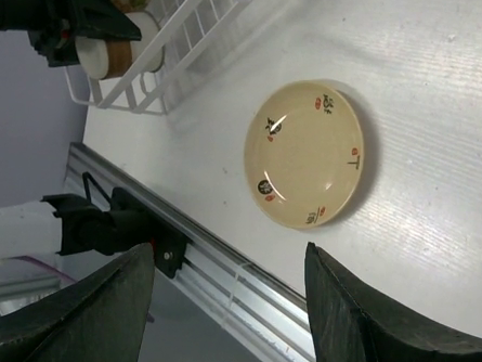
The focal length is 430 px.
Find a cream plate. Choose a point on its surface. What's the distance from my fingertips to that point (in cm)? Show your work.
Where the fingertips would meet: pixel (226, 253), depth ≈ 14.9 cm
Cream plate: pixel (304, 140), depth ≈ 45.0 cm
Ahead = object depth - fingertip depth = 45.0 - 14.9 = 30.1 cm
Right of the fingertips ≈ 7.1 cm
Down from the fingertips ≈ -8.2 cm
Distance = √(ahead² + right² + down²) = √(30.1² + 7.1² + (-8.2)²) = 32.0 cm
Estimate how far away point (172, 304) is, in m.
0.622
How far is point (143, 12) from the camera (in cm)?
51.2
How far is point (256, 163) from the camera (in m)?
0.490
